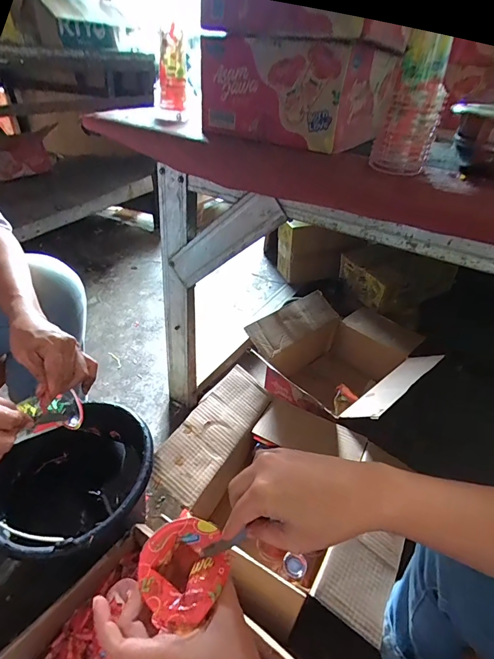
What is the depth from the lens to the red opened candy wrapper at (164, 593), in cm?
30.5
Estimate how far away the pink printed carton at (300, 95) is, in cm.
58.5
